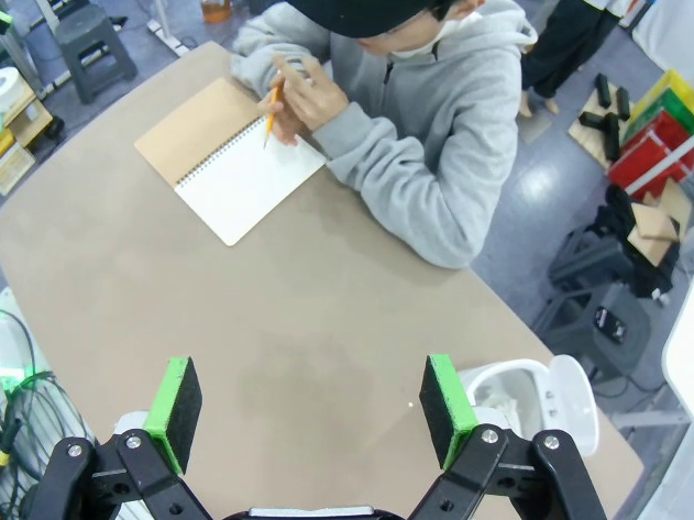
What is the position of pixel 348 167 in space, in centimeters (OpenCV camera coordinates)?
(0.2, -12.9, 55.2)

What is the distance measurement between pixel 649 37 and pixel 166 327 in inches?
150.26

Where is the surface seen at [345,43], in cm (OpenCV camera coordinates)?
(-0.2, -37.1, 61.9)

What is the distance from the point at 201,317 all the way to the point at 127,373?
144 mm

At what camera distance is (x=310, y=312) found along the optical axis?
559 mm

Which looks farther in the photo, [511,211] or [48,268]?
[511,211]

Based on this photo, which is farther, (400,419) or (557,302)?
(557,302)

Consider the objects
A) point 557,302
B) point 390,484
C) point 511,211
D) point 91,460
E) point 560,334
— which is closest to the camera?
point 91,460

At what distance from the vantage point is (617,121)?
71.73 inches

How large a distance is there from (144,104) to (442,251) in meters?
0.596

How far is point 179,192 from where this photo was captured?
59.8cm

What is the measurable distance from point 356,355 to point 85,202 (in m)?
0.519

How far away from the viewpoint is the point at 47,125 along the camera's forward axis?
1485 millimetres

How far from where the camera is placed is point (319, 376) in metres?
0.531

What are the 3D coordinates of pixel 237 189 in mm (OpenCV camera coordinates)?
(-172, -111, 607)

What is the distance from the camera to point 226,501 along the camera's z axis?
46.1cm

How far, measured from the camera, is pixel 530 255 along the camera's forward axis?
1623 millimetres

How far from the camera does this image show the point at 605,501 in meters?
0.492

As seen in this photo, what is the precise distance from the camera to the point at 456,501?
0.072m

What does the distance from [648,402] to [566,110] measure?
1.625 m

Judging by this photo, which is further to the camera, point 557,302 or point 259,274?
point 557,302

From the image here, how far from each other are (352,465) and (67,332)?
0.474 metres

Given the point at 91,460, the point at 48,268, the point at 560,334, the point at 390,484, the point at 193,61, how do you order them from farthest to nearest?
the point at 560,334 > the point at 193,61 > the point at 48,268 > the point at 390,484 > the point at 91,460
